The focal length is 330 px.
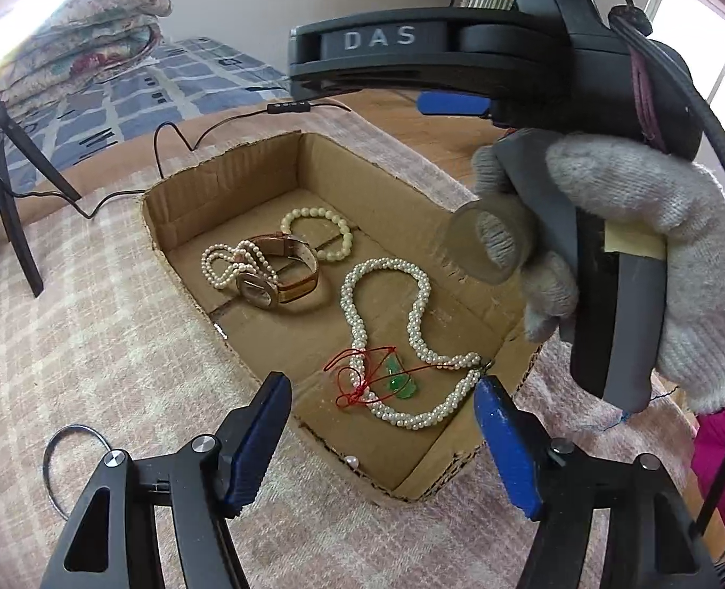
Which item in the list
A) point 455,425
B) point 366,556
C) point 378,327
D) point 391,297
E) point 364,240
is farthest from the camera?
point 364,240

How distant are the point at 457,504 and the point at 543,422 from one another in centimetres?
9.8

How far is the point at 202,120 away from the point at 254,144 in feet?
0.78

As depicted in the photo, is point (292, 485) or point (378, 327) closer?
point (292, 485)

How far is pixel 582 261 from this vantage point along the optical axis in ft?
0.28

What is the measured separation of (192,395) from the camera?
177 millimetres

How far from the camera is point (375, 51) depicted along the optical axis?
0.212 ft

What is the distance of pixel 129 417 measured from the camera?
6.19 inches

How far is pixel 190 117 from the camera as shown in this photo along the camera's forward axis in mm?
425

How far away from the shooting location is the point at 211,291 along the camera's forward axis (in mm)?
219

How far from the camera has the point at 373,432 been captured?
182mm

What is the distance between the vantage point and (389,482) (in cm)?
16.6

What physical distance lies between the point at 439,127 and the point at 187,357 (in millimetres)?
1502

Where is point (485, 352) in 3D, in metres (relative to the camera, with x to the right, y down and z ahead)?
(0.090, 0.043, 0.229)

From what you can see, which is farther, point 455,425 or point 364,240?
point 364,240

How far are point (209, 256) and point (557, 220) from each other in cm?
22.8

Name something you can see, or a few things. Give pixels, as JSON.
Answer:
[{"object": "pearl strand", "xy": [225, 270]}, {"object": "checked blanket", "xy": [59, 342]}, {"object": "twisted pearl necklace", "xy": [416, 321]}]

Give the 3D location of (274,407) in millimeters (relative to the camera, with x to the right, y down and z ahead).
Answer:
(-27, 35, 95)
